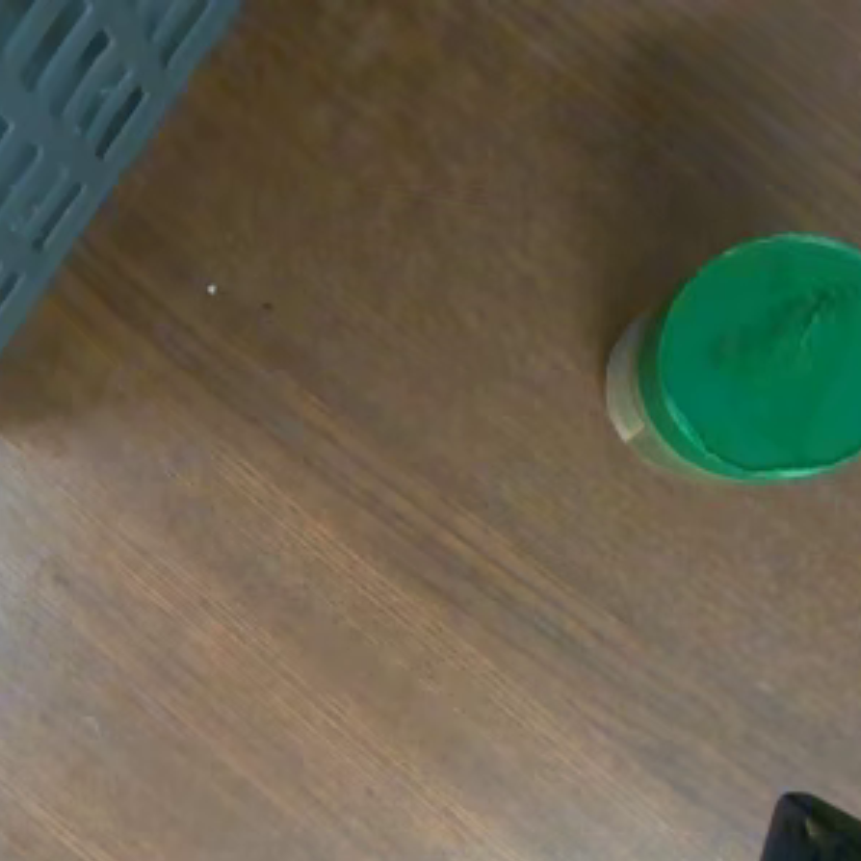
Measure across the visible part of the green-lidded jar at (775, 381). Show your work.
Real size ~ 6.4 cm
Opposite edges: (692, 280), (843, 463)
Size in pixels = sqrt((843 - 692)**2 + (463 - 280)**2) = 237 px
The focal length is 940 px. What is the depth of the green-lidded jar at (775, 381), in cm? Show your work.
Depth = focal length * real size / size in pixels = 940 * 6.4 / 237 = 25.4 cm
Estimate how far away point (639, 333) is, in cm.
29.2
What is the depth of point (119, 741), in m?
0.37
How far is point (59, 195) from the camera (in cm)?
30.1
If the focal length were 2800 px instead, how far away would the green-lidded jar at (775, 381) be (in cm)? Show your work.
Depth = focal length * real size / size in pixels = 2800 * 6.4 / 237 = 75.6 cm
